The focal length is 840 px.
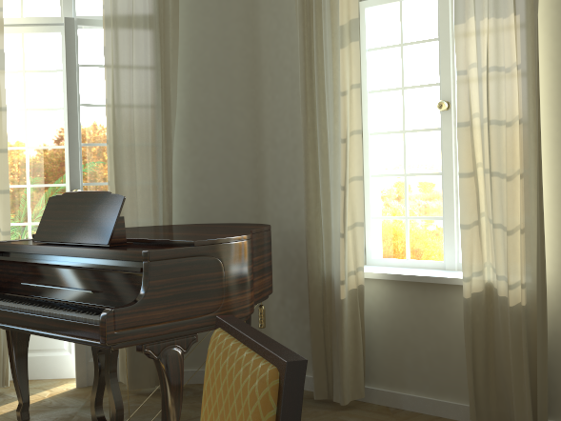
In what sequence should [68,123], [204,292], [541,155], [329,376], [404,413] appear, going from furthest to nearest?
1. [68,123]
2. [329,376]
3. [404,413]
4. [541,155]
5. [204,292]

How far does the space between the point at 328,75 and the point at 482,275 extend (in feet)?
5.41

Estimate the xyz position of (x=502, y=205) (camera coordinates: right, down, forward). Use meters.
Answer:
(1.22, -0.03, 4.62)

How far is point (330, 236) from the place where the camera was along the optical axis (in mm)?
5557

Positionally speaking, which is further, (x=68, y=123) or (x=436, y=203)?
(x=68, y=123)

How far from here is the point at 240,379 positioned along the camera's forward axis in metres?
1.95

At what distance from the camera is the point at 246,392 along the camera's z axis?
1.89 m

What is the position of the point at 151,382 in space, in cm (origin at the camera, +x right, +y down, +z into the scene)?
(-91, 122, 600)

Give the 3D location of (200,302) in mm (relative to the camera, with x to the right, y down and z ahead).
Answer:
(-392, 450, 4152)

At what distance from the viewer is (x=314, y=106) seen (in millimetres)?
5551

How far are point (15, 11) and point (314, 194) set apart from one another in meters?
2.77

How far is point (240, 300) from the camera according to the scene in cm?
440

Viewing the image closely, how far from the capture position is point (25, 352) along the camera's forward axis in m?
5.06

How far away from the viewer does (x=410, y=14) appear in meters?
5.58

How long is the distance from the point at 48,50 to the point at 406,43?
8.96 ft

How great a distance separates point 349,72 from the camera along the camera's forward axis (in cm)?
528

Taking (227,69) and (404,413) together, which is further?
(227,69)

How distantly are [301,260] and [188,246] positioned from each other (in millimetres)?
1877

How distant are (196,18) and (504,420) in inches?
136

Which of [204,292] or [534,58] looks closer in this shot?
[204,292]

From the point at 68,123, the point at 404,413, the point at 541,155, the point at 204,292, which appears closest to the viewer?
the point at 204,292

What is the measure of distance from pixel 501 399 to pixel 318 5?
8.85 feet

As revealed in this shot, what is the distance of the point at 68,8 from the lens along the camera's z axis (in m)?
6.37
